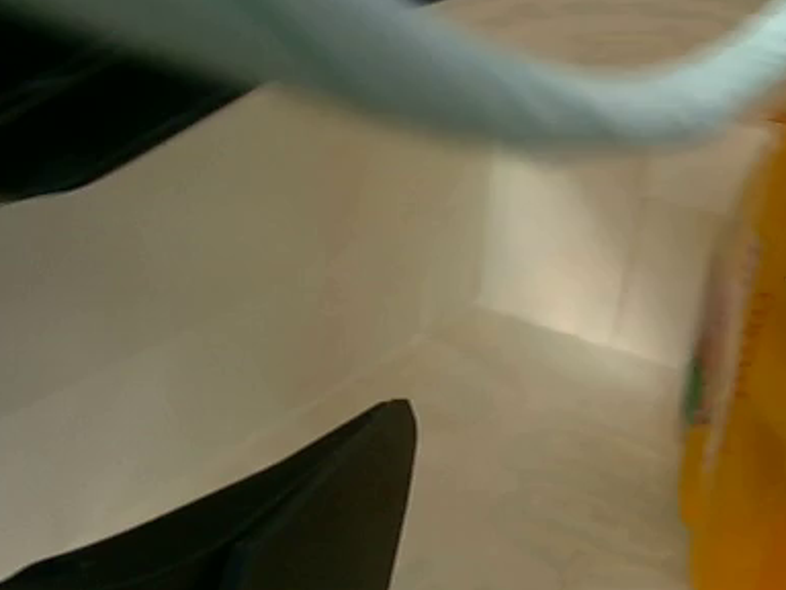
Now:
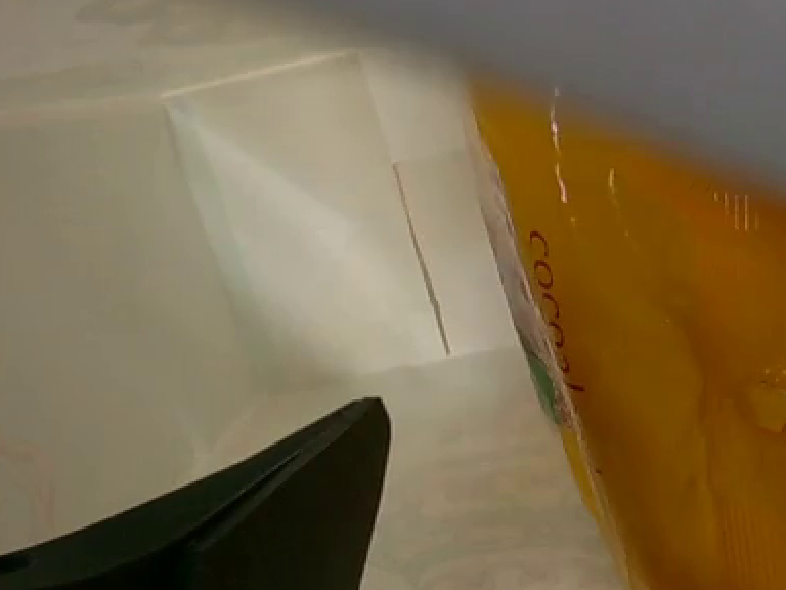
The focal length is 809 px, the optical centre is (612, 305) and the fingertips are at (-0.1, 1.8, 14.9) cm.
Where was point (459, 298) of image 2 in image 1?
[643, 308]
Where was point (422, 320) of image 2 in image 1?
[605, 311]
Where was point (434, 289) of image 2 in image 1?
[625, 294]
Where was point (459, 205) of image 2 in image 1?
[683, 247]
